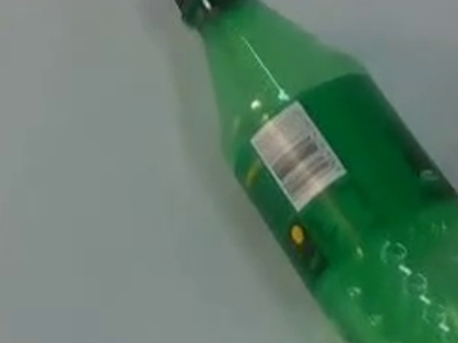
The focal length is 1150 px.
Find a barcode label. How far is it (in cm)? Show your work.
Position in the image: (293, 149)
Edges: (272, 173), (322, 139)
Size in the image = √((322 - 272)² + (173 - 139)²) = 60 px
True size ≈ 2.0 cm
Depth = focal length · true size / size in the image = 1150 · 2.0 / 60 = 38.3 cm
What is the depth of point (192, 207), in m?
0.438
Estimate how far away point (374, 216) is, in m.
0.370
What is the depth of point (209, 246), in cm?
43.2
